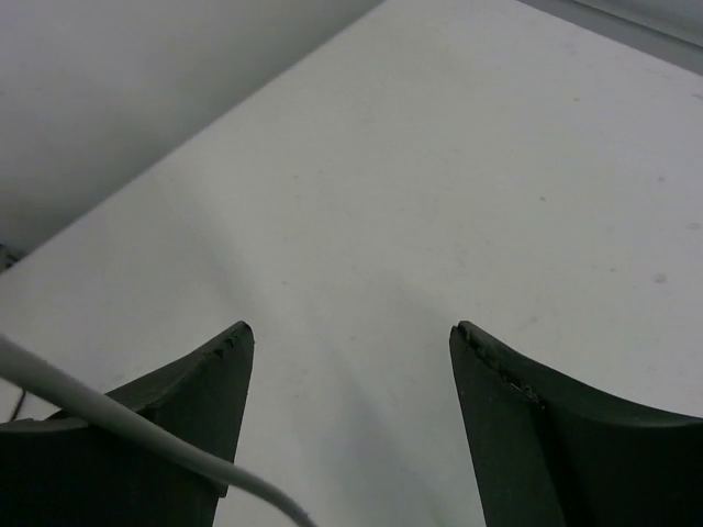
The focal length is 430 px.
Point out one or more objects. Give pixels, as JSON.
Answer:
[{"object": "cable", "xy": [121, 423]}]

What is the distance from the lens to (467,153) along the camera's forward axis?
379 millimetres

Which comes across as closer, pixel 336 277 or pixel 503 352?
pixel 503 352

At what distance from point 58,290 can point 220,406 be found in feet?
1.527

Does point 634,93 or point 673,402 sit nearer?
point 673,402

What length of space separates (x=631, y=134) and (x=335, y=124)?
0.891ft

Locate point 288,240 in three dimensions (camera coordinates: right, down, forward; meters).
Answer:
(-0.063, -0.023, 0.397)

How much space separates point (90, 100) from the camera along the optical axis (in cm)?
55.0

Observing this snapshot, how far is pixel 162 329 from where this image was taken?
1.290 feet

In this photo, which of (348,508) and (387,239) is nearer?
(348,508)

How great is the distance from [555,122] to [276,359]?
0.999ft

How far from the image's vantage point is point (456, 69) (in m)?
0.439

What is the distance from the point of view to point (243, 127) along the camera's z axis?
1.677ft

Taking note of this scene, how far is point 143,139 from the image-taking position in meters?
0.608

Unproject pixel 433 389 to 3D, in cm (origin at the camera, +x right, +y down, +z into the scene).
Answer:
(5.1, 8.2, 28.7)

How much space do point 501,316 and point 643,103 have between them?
0.218 metres

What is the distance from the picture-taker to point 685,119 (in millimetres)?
326

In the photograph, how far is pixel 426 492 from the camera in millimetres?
258
